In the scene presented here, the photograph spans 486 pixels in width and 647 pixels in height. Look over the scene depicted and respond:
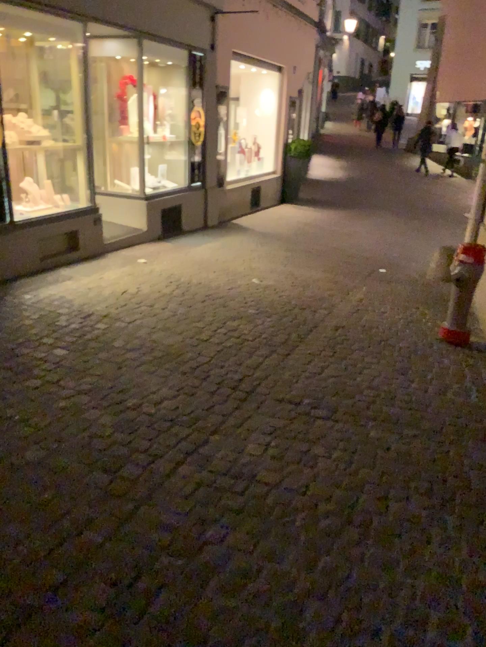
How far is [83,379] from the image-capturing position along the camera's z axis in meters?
3.12

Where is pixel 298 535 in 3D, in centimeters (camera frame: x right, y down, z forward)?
(21, 80, 198)

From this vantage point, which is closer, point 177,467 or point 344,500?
point 344,500

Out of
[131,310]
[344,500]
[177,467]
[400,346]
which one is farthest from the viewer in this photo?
[131,310]

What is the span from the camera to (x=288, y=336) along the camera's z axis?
13.6 ft

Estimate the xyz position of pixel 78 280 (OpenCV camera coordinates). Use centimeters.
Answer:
(-150, -33, 498)

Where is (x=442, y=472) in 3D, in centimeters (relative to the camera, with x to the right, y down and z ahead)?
(90, 70, 243)

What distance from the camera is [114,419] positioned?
8.96 ft

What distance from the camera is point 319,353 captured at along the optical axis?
3844mm

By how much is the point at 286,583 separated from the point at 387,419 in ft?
4.51

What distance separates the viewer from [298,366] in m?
3.61

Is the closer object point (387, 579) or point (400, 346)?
point (387, 579)

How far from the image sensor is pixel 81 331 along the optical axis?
3822 millimetres

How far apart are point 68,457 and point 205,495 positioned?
0.64 metres

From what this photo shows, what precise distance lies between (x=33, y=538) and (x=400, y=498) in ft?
4.66

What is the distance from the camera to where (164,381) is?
10.6ft

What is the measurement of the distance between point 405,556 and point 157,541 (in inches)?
34.4

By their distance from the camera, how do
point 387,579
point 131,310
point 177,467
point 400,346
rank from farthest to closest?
1. point 131,310
2. point 400,346
3. point 177,467
4. point 387,579

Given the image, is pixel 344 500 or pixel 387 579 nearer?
pixel 387 579

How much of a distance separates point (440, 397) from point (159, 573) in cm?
208

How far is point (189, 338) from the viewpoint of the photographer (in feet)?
12.9

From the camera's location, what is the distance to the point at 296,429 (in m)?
2.79

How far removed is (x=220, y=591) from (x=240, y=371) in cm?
182
